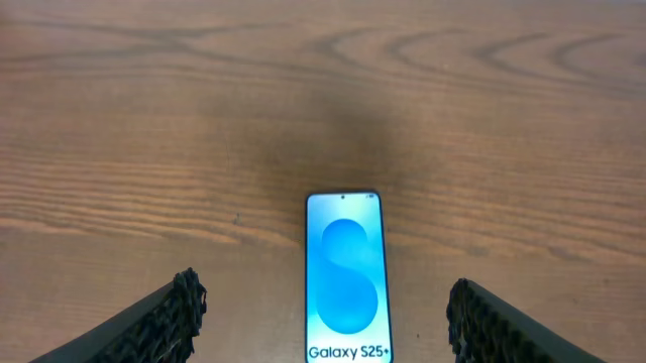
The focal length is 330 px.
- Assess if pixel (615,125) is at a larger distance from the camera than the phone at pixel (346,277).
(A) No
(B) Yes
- (B)
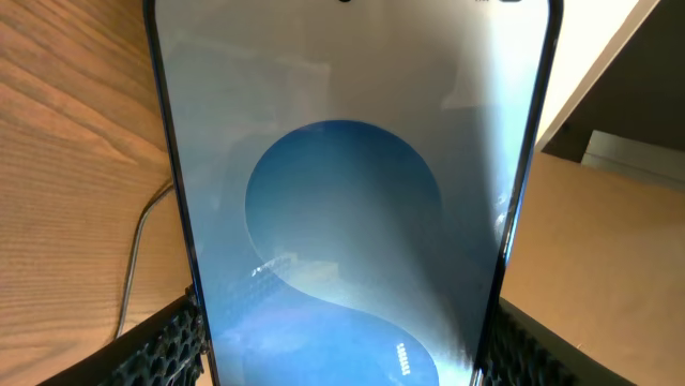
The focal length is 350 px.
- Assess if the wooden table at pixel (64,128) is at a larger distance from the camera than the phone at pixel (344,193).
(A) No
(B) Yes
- (B)
